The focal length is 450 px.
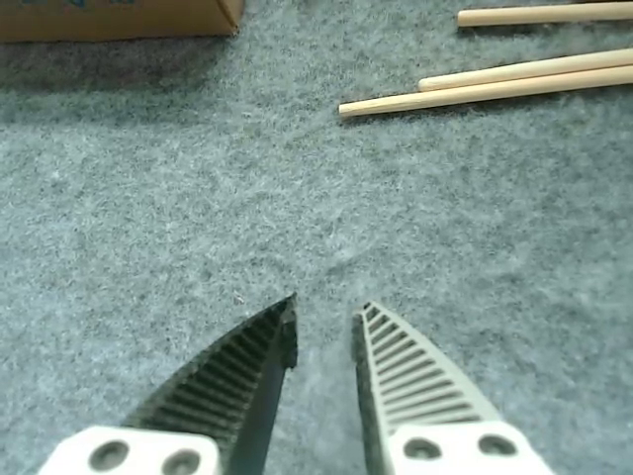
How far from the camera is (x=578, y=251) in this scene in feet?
0.468

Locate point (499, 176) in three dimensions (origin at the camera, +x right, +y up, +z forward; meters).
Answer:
(0.063, 0.021, 0.154)

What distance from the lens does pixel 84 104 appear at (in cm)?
20.0

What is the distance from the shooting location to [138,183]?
0.183 metres

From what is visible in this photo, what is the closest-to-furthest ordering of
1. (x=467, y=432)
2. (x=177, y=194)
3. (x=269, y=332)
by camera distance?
1. (x=467, y=432)
2. (x=269, y=332)
3. (x=177, y=194)

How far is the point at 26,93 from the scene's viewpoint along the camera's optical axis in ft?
0.685

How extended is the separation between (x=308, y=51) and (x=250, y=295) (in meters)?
0.101

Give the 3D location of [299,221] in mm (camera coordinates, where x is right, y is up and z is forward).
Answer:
(-7, 6, 164)

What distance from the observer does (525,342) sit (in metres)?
0.139

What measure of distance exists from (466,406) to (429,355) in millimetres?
14

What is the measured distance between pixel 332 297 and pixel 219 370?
0.062 meters

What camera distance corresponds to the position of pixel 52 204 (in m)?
0.190

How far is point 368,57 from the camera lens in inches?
6.91

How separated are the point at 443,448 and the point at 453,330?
87 mm

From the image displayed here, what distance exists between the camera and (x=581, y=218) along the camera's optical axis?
14.5cm

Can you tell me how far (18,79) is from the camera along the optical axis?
0.212 metres

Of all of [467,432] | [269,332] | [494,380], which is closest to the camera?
[467,432]

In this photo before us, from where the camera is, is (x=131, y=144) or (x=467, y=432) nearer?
(x=467, y=432)

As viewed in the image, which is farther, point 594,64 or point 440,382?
point 594,64

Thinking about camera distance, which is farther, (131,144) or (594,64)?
(131,144)

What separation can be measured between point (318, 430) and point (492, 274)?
0.248 ft

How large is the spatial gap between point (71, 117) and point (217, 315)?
11.6 centimetres

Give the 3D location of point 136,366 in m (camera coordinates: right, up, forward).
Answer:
(-0.066, -0.047, 0.164)
